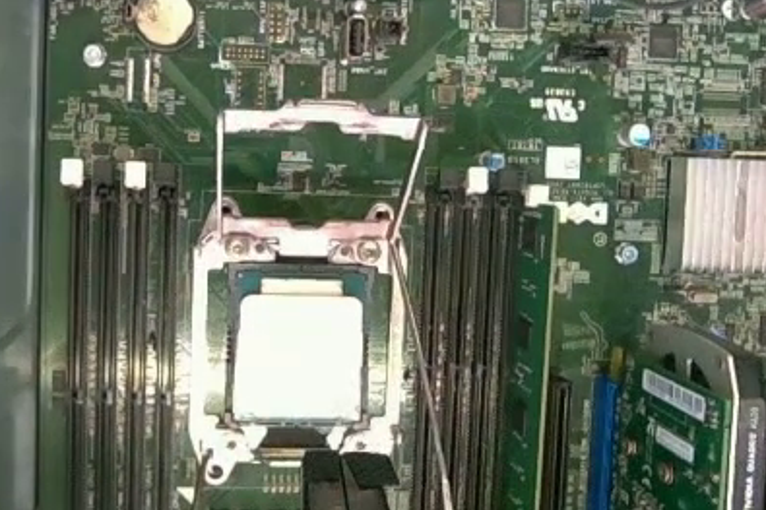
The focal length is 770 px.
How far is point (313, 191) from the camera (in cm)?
27.9
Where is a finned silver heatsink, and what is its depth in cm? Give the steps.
Pixel: (734, 208)
Endpoints: (730, 271), (734, 157)
Size in pixels = sqrt((734 - 730)^2 + (271 - 157)^2) = 114 px
True size: about 4.3 cm
Distance from the camera = focal length * true size / size in pixels = 770 * 4.3 / 114 = 29.0 cm
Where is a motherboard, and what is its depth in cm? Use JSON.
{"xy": [505, 237], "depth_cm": 28.2}
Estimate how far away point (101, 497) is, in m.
0.277
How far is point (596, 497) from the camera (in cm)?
28.9
